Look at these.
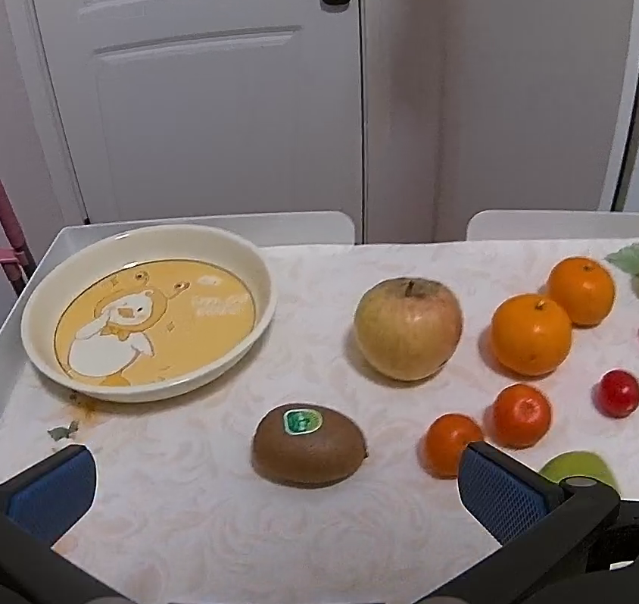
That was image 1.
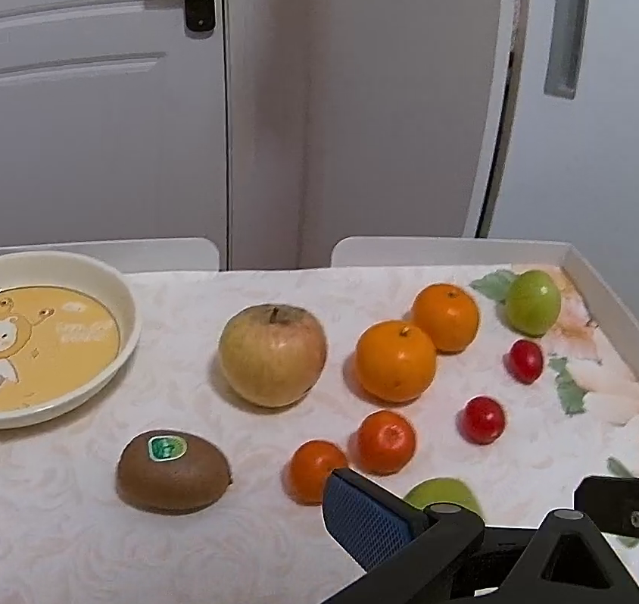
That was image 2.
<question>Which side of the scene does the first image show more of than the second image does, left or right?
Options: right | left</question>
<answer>left</answer>
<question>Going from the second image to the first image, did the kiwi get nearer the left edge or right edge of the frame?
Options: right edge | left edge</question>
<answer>right edge</answer>
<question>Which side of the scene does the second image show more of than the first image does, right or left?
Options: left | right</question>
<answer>right</answer>
